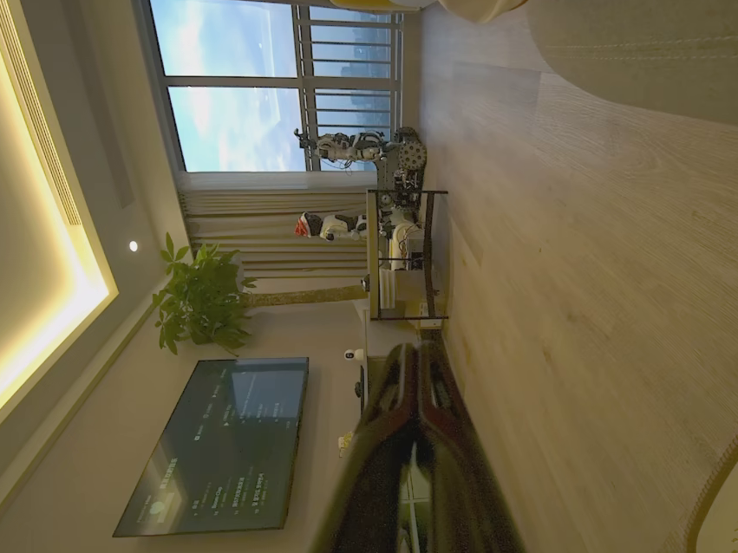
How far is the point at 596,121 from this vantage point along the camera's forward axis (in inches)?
32.65

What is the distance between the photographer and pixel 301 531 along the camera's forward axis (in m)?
2.11

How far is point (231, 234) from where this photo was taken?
4.07 metres

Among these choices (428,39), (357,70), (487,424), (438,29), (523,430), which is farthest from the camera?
(357,70)

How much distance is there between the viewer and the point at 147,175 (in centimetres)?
397.5

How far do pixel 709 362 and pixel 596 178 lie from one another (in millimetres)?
427

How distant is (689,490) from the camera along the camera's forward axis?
0.59 m

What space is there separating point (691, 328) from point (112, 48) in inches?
164.59

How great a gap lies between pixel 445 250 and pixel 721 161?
6.741ft

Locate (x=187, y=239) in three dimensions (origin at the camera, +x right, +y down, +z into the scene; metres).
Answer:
(-1.659, -0.331, 4.204)

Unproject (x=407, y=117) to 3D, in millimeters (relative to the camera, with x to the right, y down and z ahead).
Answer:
(325, -1321, 3640)

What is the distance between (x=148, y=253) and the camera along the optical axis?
13.583ft

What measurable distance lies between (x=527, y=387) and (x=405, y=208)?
101.48 inches

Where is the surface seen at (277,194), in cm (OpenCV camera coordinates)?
(-78.0, -70.5, 389.7)

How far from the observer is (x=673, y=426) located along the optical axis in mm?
622

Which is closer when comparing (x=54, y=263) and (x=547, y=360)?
(x=547, y=360)

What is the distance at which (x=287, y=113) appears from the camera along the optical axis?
3906 mm

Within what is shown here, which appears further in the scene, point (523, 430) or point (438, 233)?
point (438, 233)

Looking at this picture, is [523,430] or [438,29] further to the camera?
[438,29]

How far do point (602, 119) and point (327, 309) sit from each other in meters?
2.97

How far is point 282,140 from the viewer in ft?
13.17

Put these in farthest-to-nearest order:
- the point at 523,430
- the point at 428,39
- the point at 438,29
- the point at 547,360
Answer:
1. the point at 428,39
2. the point at 438,29
3. the point at 523,430
4. the point at 547,360

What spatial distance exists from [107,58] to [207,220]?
4.626 ft
